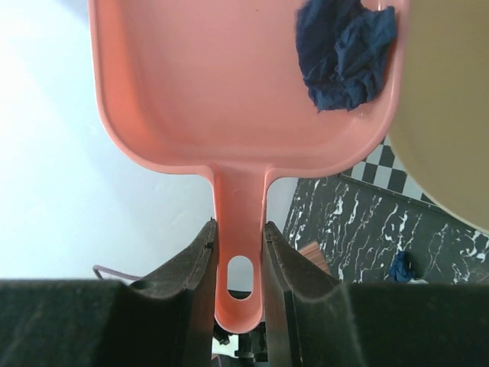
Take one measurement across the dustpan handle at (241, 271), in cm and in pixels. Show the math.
Real span ~ 8.0 cm
Opposite edges: (241, 169), (241, 332)
Span in the image = 332 - 169 = 163 px
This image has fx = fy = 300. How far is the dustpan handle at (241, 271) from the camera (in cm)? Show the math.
Distance from the camera = focal length * real span / span in the image = 300 * 8.0 / 163 = 14.7 cm
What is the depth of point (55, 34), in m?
0.69
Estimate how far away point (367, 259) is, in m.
0.54
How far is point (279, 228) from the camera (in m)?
0.96
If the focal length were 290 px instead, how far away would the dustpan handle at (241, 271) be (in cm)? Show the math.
Distance from the camera = focal length * real span / span in the image = 290 * 8.0 / 163 = 14.2 cm
